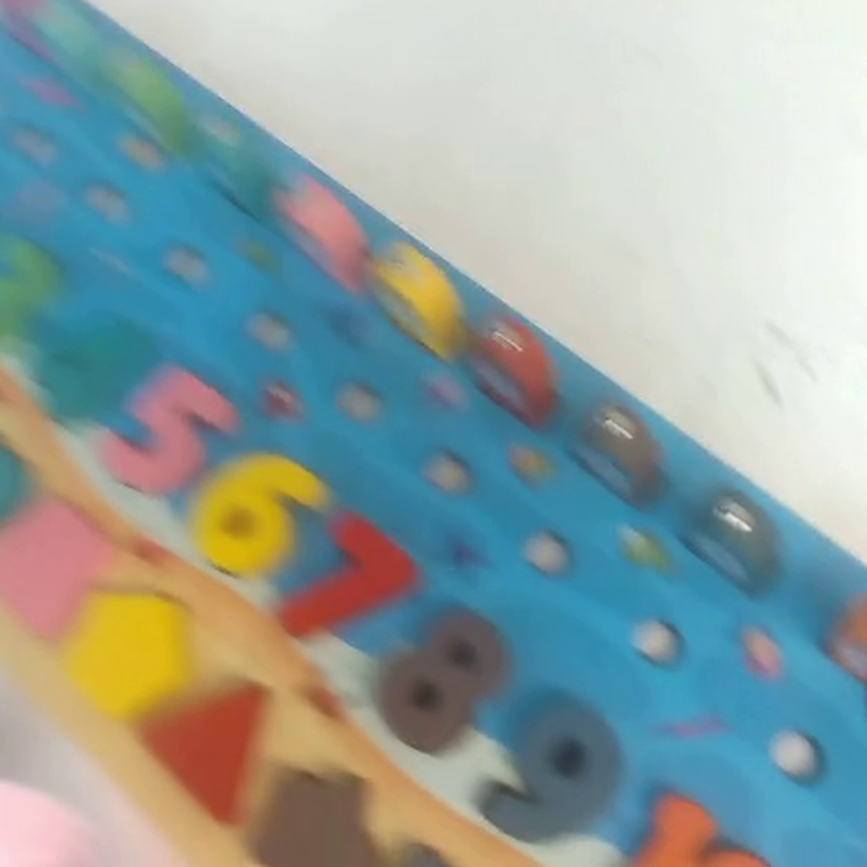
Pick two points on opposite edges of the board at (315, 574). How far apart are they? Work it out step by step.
True size: about 17.5 cm
Opposite edges: (145, 809), (509, 308)
Size in the image = sqrt((509 - 145)^2 + (809 - 308)^2) = 619 px
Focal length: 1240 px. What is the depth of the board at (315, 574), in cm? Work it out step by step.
Distance from the camera = focal length * true size / size in the image = 1240 * 17.5 / 619 = 35.1 cm
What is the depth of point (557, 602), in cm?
35.4
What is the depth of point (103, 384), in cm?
40.4
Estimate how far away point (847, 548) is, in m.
0.353
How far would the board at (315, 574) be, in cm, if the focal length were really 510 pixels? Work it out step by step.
Distance from the camera = focal length * true size / size in the image = 510 * 17.5 / 619 = 14.4 cm
